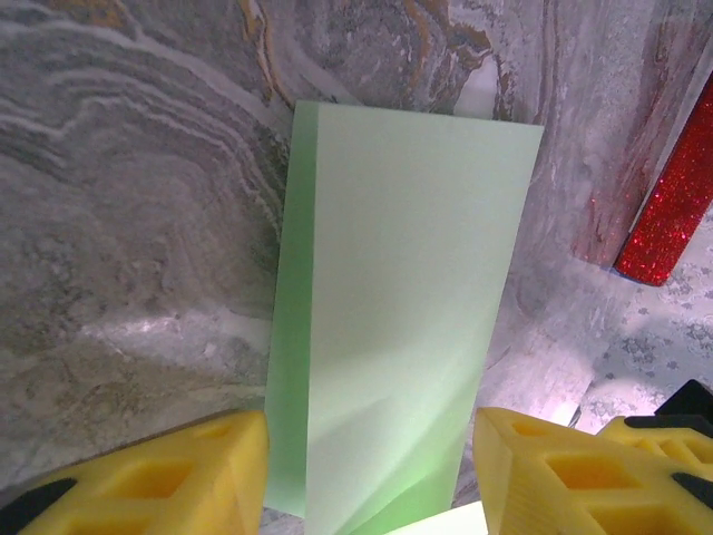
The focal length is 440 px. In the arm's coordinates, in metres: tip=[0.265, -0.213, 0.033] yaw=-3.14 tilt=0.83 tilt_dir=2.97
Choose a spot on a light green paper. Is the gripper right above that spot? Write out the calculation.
Light green paper: pixel (404, 201)
Spot straight below the gripper: (330, 403)
Error right in the image ≈ 0.026 m
Error up in the image ≈ 0.040 m
Image right, in the arm's axes = (cos(yaw), sin(yaw)) = (cos(-3.14), sin(-3.14)) = (-1.000, -0.002)
Image up, in the arm's axes = (-sin(yaw), cos(yaw)) = (0.002, -1.000)
Move = error right × image right + error up × image up = 0.026 × (-1.000, -0.002) + 0.040 × (0.002, -1.000) = (-0.026, -0.040) m
Goal = tip + move = (0.265, -0.213) + (-0.026, -0.040) = (0.239, -0.253) m
Distance to move = √((-0.026)² + (-0.040)²) = 0.048 m
Lined up (within 0.02 m)? 0.048 ≥ 0.02, so no
